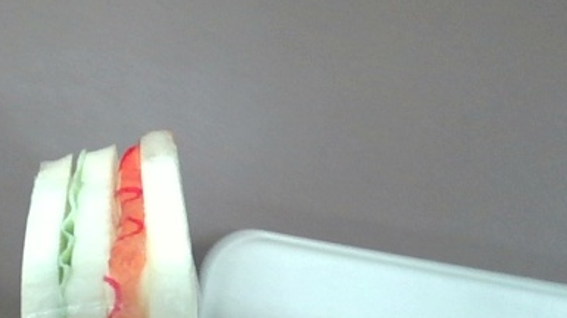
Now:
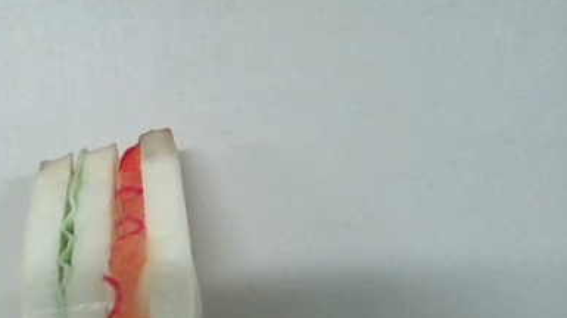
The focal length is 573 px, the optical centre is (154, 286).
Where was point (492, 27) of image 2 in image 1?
out of view
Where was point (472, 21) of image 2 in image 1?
out of view
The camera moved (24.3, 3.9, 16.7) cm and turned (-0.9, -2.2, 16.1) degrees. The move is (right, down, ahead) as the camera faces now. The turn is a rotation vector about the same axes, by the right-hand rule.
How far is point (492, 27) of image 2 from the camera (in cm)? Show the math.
Same point in image 1: out of view, so can't triangulate
Estimated depth ≈ 20.6 cm
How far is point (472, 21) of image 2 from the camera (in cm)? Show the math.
Same point in image 1: out of view, so can't triangulate
Estimated depth ≈ 20.6 cm
